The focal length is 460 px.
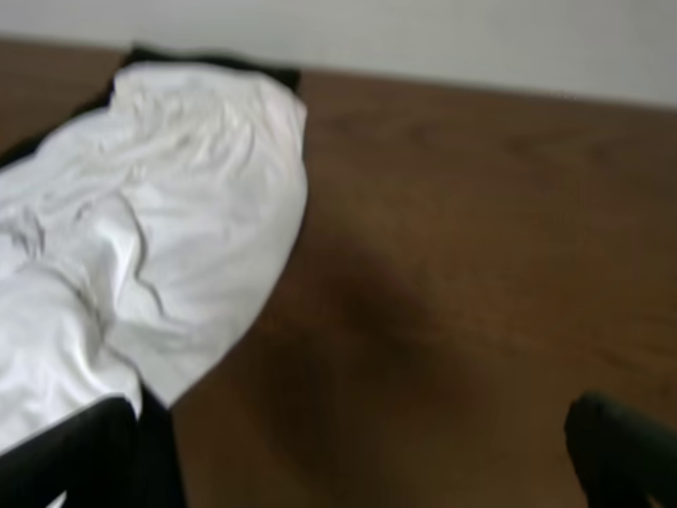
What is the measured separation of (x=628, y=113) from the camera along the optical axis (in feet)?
1.762

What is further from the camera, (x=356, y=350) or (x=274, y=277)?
(x=274, y=277)

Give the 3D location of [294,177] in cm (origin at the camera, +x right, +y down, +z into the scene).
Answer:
(-4.1, -7.2, 43.3)

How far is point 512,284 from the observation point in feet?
1.300

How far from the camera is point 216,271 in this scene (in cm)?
38.1

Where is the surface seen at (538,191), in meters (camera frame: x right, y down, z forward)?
(0.204, -0.064, 0.459)

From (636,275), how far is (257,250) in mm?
343

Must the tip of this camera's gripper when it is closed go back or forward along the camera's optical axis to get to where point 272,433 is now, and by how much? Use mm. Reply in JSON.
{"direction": "forward", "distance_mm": 224}

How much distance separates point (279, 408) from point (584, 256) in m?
0.305

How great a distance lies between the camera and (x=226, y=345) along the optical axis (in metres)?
0.351

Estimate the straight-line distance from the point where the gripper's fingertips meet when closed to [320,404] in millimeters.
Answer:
249

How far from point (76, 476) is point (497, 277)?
37.3cm

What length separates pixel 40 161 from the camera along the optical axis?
0.419 metres

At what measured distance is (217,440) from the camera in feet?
1.033

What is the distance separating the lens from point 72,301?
32.0 centimetres

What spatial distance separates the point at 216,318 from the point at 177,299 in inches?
1.37

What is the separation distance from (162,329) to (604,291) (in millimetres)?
373

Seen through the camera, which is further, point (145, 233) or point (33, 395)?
point (145, 233)

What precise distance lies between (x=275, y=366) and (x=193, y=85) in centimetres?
31.5

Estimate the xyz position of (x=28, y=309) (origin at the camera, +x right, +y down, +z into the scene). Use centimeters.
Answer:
(-21.3, 3.8, 31.9)

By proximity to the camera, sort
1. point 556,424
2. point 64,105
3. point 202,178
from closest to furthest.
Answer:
point 556,424, point 202,178, point 64,105

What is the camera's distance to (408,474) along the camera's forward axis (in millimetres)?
308

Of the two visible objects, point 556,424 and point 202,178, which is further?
point 202,178

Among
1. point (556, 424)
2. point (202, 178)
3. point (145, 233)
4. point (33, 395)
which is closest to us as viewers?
point (33, 395)

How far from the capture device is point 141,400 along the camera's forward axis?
0.316 m

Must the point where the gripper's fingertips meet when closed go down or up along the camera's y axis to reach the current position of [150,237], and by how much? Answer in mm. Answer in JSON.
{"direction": "up", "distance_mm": 47}

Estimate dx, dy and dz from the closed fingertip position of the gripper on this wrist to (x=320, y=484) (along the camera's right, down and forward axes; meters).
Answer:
(-0.014, 0.119, 0.207)
